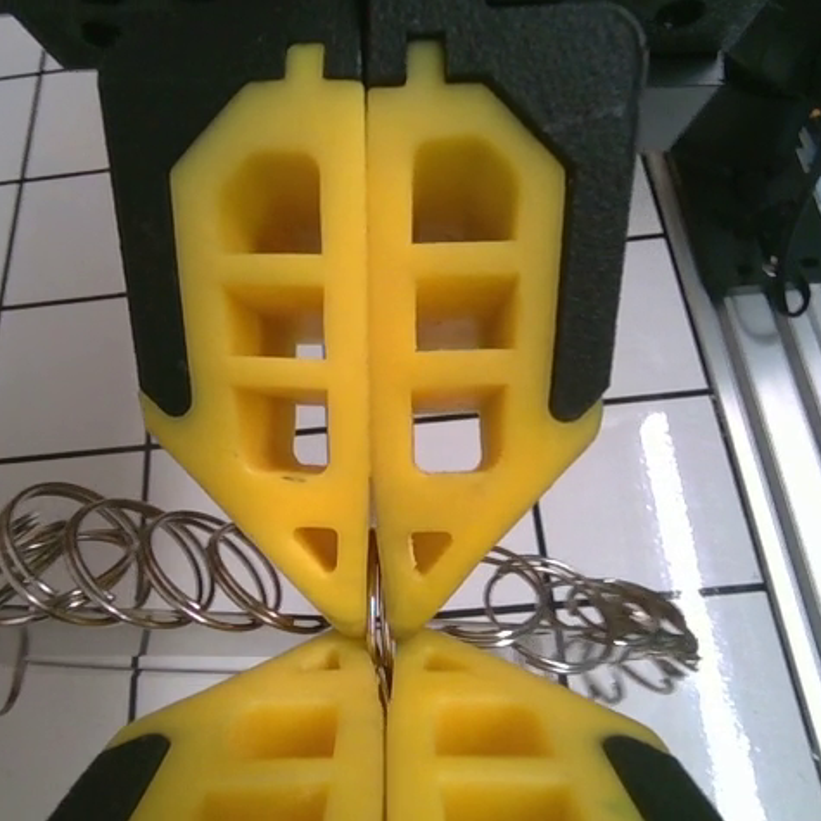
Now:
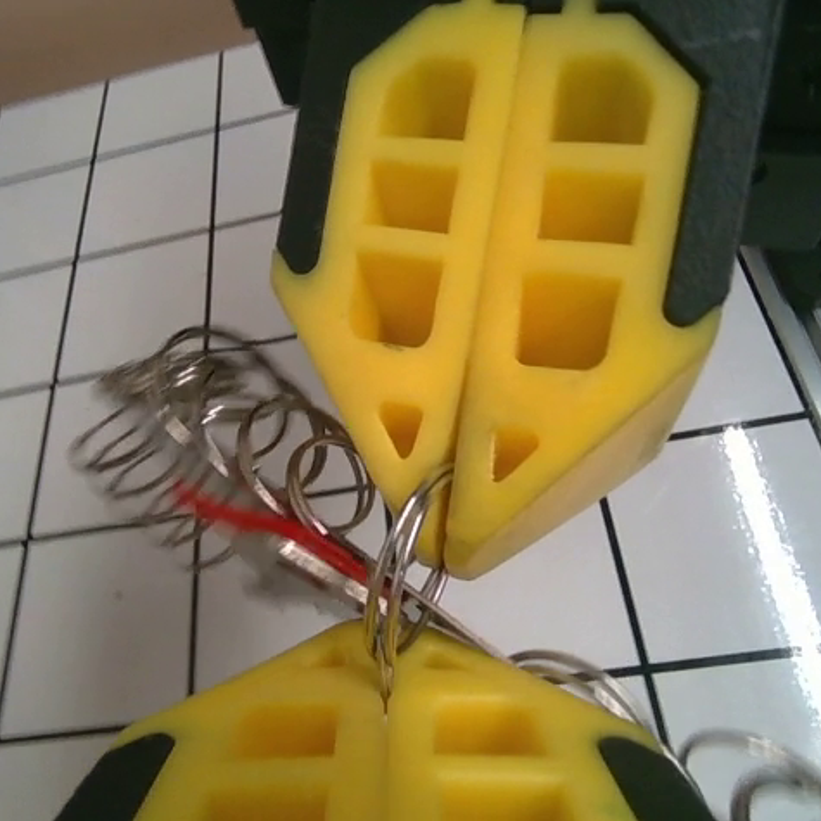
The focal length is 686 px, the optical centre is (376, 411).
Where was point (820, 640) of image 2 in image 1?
[697, 586]
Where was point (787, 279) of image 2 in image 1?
[706, 267]
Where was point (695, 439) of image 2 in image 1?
[612, 407]
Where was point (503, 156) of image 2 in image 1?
moved
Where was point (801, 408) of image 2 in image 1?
[704, 385]
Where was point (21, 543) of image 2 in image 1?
out of view
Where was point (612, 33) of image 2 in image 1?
moved
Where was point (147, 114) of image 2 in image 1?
hidden
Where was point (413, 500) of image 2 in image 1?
moved
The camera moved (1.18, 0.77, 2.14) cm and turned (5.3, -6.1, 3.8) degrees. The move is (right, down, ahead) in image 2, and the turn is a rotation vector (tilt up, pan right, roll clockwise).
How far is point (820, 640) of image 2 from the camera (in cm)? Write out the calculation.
Same point in image 1: (697, 586)
Lens distortion: small
Corrected for the turn = (697, 586) rotated by (-5.3, 6.1, -3.8) degrees = (816, 642)
Shift in x = 816 - 820 = -4 px, too small to triangulate
Depth by eye ≈ 26.9 cm
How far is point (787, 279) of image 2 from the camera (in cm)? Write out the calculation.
Same point in image 1: (706, 267)
Lens distortion: small
Corrected for the turn = (706, 267) rotated by (-5.3, 6.1, -3.8) degrees = (786, 301)
Shift in y = 301 - 279 = 22 px
Pixels from centre = 301 - 411 = -110 px
Depth = (focal length * move down - pixels from centre * move ahead) / shift = (686 * 0.77 - (-110) * 2.14) / 22 = (528.22 - (-235.4)) / 22 = 763.62 / 22 = 34.7 cm
